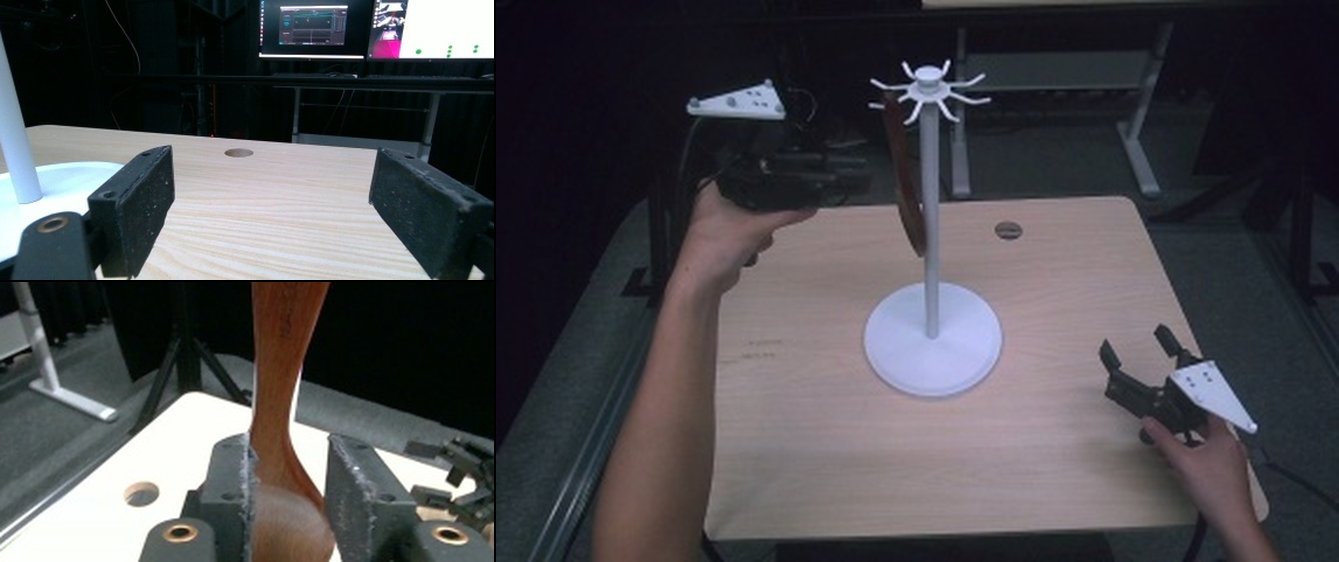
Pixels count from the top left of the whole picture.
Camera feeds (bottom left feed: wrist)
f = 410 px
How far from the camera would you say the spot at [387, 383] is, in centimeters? Roughly 146.5 cm.
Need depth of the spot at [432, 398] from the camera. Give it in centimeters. Somewhere near 142.0 cm.
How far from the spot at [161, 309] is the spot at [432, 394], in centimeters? The distance is about 105.9 cm.
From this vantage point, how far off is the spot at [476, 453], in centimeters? The camera is 48.7 cm from the spot at [476, 453].
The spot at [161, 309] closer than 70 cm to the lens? no
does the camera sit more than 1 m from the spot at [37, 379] yes
